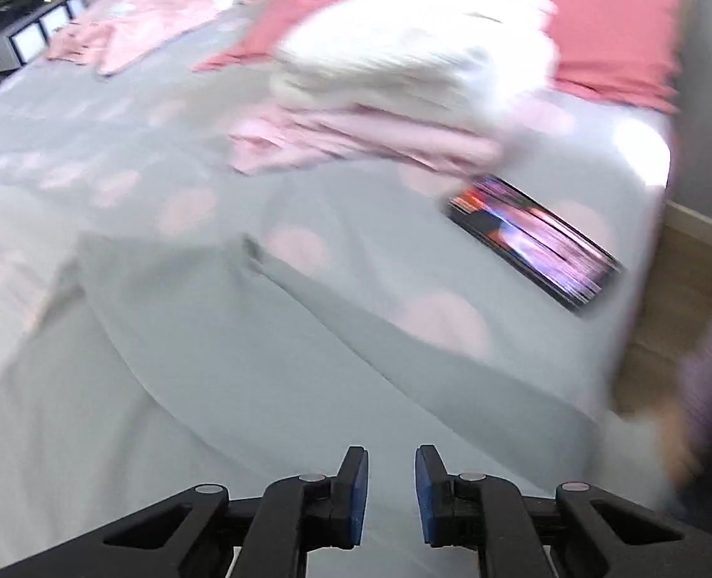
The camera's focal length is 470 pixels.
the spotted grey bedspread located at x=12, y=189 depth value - 614 mm
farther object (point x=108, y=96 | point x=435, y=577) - Point x=108, y=96
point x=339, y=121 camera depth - 461 mm
